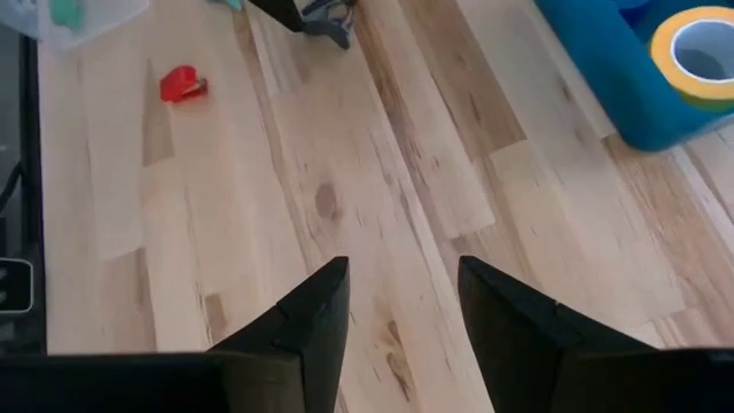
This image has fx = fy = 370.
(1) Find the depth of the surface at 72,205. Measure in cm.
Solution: 32.5 cm
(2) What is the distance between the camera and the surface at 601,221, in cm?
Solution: 24.5 cm
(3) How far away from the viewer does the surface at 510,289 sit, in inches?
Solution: 3.2 in
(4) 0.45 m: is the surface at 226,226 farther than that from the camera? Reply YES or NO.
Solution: NO
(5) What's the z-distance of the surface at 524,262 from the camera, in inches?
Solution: 9.7 in
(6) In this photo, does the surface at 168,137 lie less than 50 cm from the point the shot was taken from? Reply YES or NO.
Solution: YES
